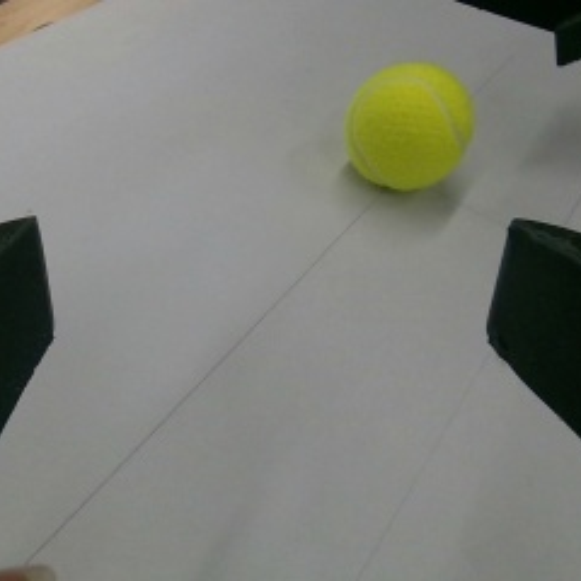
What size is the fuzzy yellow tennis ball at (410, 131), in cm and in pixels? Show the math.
Physical span ≈ 6.4 cm
Endpoints: (410, 64), (410, 190)
Span in pixels = 190 − 64 = 126 px
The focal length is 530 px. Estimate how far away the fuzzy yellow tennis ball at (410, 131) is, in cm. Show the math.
Depth = focal length × physical span / span in pixels = 530 × 6.4 / 126 = 26.9 cm
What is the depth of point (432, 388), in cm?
22.7
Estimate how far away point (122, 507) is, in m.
0.190
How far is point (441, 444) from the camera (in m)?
0.211
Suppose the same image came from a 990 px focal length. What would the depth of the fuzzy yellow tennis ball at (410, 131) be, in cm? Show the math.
Depth = focal length × physical span / span in pixels = 990 × 6.4 / 126 = 50.3 cm
